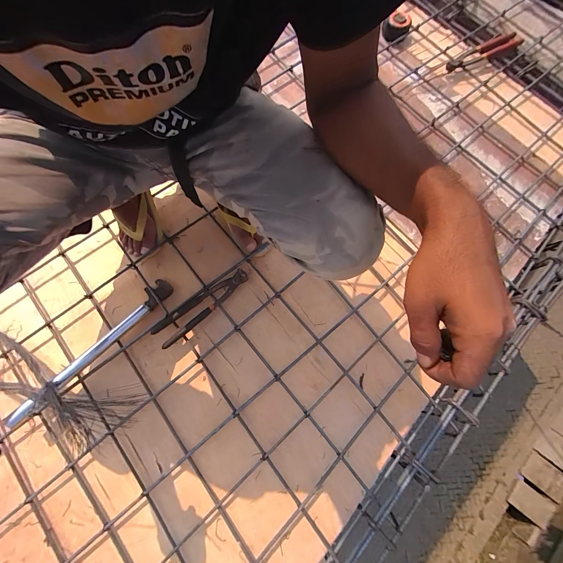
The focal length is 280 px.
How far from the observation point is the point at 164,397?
56.6cm

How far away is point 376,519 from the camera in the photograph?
0.48 metres

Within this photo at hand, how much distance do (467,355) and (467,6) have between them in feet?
3.84

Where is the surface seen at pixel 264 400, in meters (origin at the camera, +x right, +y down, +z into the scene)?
(-0.036, 0.245, 0.569)

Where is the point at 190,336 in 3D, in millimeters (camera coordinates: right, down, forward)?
(-200, 122, 606)

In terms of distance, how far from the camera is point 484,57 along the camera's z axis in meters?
0.77

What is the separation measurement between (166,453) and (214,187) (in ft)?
1.70

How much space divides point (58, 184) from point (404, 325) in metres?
0.66

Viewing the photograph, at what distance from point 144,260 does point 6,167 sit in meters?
0.32

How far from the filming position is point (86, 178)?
1.360ft

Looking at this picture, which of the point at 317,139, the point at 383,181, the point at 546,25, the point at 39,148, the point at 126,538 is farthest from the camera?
the point at 546,25

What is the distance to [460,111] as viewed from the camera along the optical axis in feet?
2.42

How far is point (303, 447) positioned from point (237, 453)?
131 millimetres

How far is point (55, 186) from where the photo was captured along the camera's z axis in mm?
385

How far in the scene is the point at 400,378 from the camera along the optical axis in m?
0.57

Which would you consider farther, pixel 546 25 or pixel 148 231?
pixel 546 25

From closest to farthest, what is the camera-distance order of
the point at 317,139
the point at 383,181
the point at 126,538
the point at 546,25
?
the point at 383,181
the point at 317,139
the point at 126,538
the point at 546,25

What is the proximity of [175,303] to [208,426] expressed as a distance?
26.7cm

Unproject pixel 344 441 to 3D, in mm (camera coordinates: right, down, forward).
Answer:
(122, 310, 535)

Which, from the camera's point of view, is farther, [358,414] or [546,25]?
[546,25]

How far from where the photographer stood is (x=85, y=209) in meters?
0.42

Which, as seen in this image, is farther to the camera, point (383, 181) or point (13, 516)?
point (13, 516)

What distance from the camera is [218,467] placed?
1.741ft
